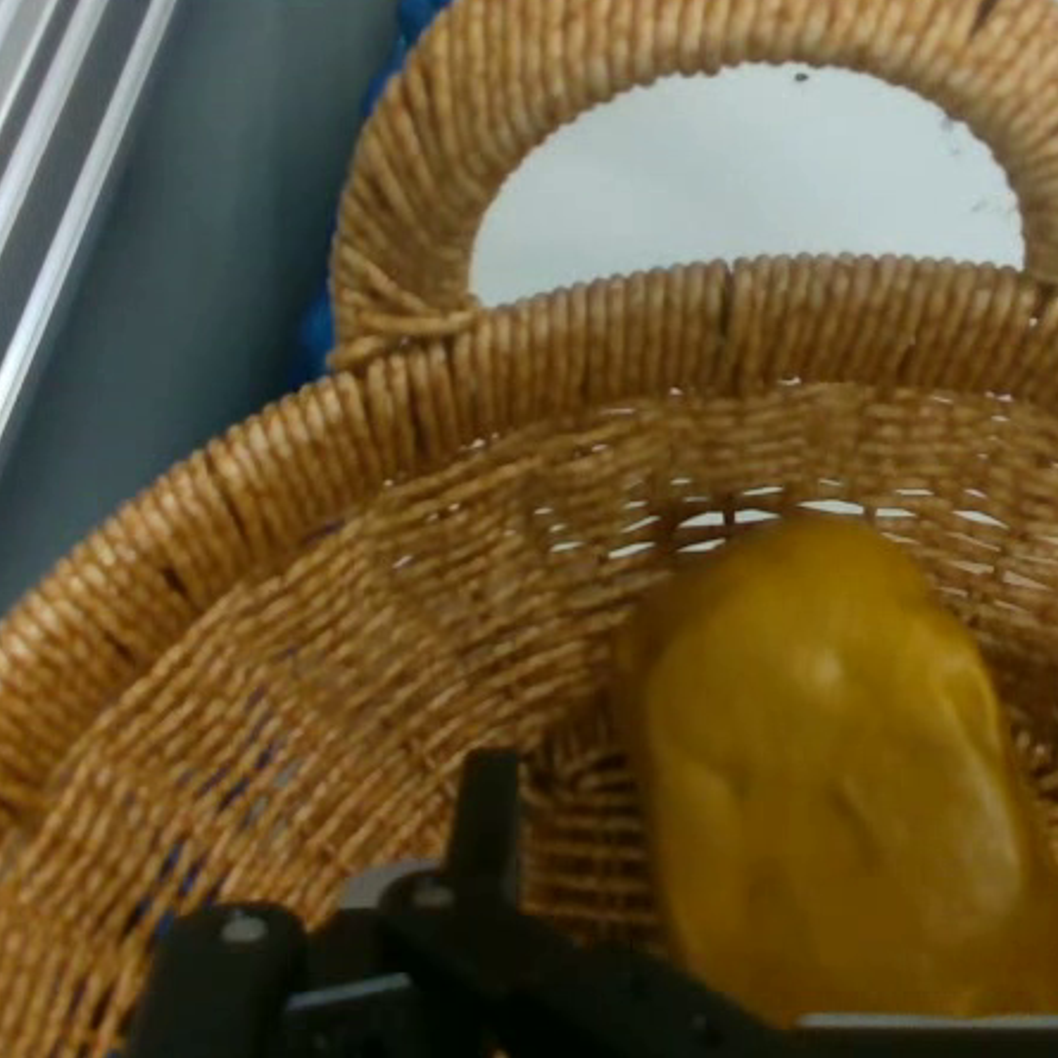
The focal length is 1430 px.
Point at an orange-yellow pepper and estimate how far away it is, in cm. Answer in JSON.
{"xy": [845, 771], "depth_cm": 18.3}
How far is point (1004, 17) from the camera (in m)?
0.161
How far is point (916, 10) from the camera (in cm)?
15.9
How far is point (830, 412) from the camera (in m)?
0.206
